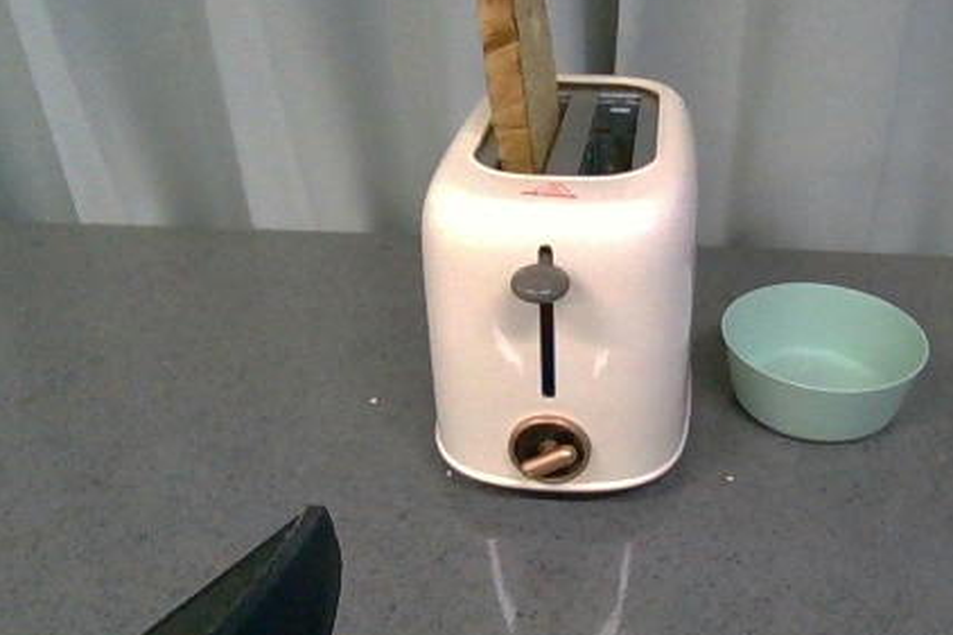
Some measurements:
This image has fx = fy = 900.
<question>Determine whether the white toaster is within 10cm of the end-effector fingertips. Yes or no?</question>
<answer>No</answer>
